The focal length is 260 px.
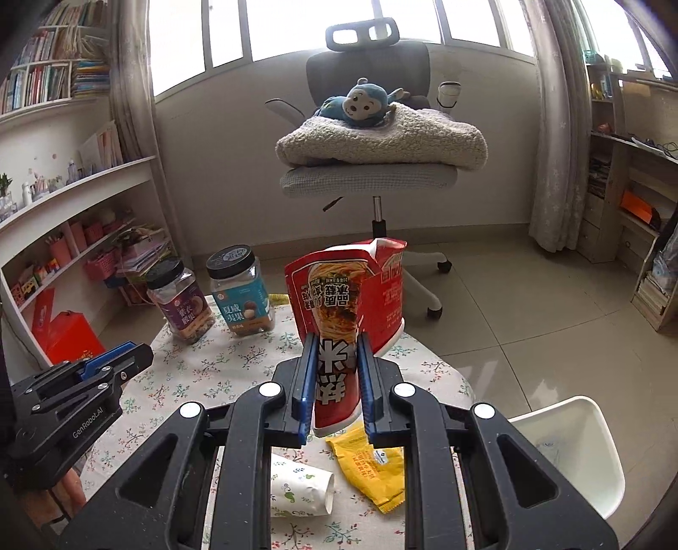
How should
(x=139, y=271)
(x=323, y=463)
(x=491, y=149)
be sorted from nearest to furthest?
(x=323, y=463) < (x=139, y=271) < (x=491, y=149)

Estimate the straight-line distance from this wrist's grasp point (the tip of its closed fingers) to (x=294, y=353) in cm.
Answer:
32.9

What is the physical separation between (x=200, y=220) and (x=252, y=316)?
110.1 centimetres

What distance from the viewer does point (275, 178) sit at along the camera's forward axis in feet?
3.941

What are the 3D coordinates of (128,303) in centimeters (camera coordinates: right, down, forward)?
(-125.5, 16.3, 117.7)

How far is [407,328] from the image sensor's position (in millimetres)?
823

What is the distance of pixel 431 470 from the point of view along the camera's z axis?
4.3cm

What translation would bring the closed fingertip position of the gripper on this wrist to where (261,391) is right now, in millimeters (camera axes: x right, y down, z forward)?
(-25, -1, -56)

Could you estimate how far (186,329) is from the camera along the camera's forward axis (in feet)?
1.531

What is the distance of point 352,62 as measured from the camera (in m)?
0.811

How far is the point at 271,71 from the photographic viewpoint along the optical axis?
3.029 ft

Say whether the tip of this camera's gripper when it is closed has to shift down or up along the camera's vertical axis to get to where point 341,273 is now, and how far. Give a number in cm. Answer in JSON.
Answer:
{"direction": "up", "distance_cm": 3.8}

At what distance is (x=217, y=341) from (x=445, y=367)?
43.1 cm

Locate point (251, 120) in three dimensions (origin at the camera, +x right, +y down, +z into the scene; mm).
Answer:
(-421, -751, 1047)

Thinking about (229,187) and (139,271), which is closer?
(139,271)

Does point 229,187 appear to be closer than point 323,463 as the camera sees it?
No

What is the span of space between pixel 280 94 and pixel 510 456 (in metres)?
1.342

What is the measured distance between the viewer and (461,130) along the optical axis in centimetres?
50.6

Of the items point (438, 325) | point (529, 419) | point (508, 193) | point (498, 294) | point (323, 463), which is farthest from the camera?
point (508, 193)

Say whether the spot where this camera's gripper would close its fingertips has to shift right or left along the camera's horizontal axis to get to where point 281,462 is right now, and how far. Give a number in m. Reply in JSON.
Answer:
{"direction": "left", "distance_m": 0.064}

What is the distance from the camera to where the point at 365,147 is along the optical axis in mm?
557

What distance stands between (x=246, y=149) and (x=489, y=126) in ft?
4.023

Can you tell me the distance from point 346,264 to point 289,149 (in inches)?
24.91

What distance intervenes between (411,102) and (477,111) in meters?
0.517

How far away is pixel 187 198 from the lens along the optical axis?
122.5cm

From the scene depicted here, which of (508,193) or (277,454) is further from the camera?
(508,193)

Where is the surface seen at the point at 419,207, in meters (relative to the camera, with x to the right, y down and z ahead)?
(0.408, -0.352, 1.257)
